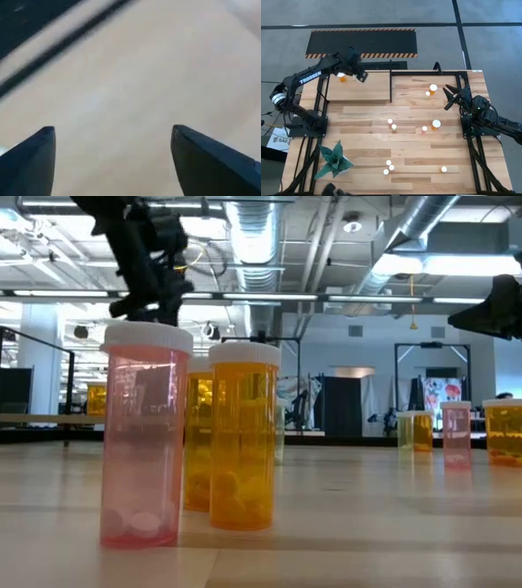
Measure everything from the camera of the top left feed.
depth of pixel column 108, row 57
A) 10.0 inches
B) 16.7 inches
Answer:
A
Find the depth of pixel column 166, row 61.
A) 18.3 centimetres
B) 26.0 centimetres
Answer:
B
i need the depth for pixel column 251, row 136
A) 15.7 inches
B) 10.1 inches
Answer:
B
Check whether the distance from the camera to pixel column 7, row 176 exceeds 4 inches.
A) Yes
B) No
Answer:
B
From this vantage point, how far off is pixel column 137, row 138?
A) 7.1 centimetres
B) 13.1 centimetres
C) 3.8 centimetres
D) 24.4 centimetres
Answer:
D
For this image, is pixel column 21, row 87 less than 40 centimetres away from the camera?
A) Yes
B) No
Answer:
A
